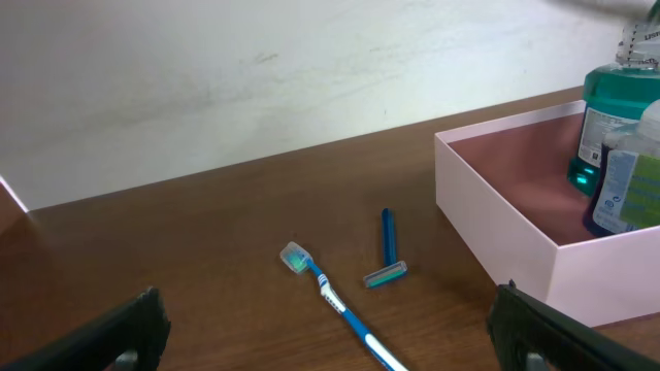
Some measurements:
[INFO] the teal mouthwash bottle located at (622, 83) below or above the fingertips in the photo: Above
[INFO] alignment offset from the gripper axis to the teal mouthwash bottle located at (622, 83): Right: 257 mm and up: 25 mm
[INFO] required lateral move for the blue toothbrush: Left
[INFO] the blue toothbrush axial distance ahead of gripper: 214 mm
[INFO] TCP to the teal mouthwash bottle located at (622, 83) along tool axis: 232 mm
